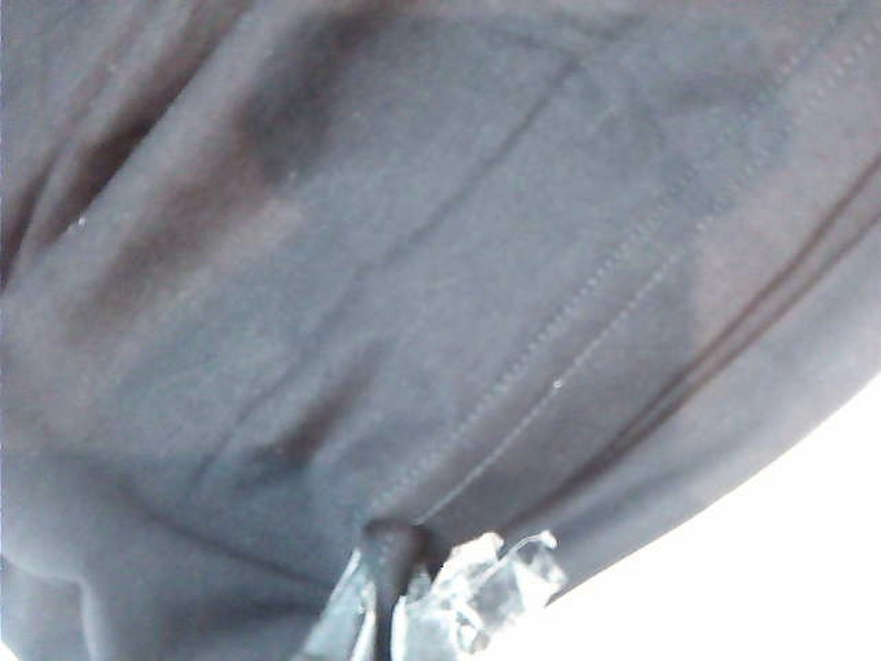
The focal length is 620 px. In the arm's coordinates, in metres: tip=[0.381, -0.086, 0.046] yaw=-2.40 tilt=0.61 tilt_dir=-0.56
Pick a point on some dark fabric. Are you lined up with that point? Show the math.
Dark fabric: pixel (518, 267)
Where the gripper would land if lowered straight down: (406, 564)
Gap right in the picture: about 0.018 m
Gap up in the picture: about 0.050 m
Picture right, in the arm's axes = (cos(yaw), sin(yaw)) = (cos(-2.40), sin(-2.40)) = (-0.737, -0.675)
Picture up, in the arm's axes = (-sin(yaw), cos(yaw)) = (0.675, -0.737)
Move = gap right * picture right + gap up * picture up = 0.018 * (-0.737, -0.675) + 0.050 * (0.675, -0.737) = (0.020, -0.049) m
New position = tip + move = (0.381, -0.086) + (0.020, -0.049) = (0.401, -0.135) m
Length of the move = sqrt(0.020^2 + (-0.049)^2) = 0.053 m
Lined up (within 0.02 m)? 0.053 >= 0.02, so no
